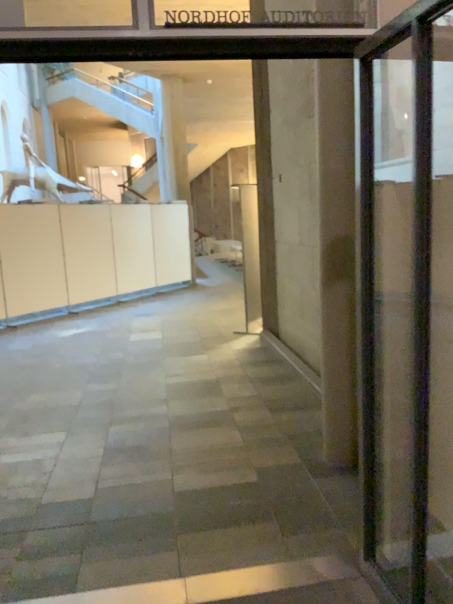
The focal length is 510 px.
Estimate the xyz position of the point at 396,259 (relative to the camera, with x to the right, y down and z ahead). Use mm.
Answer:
(662, -139, 1967)

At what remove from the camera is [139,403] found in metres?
4.34

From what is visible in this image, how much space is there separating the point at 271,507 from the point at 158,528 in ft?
1.97

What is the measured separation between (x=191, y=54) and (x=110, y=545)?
2.20 metres

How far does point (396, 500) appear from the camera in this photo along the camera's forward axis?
2113mm

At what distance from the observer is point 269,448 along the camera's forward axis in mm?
3389

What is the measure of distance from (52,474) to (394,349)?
7.53ft

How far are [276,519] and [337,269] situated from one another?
4.59ft

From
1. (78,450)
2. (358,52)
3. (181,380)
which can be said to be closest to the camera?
(358,52)

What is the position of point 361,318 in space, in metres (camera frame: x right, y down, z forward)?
(0.59, 0.10, 2.23)

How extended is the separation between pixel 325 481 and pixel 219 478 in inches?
24.5

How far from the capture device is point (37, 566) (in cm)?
233

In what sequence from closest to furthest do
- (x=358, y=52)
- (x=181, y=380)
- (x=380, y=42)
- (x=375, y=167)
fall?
1. (x=380, y=42)
2. (x=358, y=52)
3. (x=375, y=167)
4. (x=181, y=380)

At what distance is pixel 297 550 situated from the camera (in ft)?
7.70

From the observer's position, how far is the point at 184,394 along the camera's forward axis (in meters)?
4.52

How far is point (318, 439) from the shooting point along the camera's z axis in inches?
137

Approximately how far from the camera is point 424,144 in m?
1.52

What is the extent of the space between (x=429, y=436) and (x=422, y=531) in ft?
1.31

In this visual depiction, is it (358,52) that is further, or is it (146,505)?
(146,505)

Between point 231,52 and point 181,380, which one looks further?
point 181,380

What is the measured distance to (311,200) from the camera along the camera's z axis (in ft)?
15.7

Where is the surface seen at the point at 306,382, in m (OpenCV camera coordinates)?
(0.75, 0.80, 4.68)

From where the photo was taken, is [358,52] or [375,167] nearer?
[358,52]
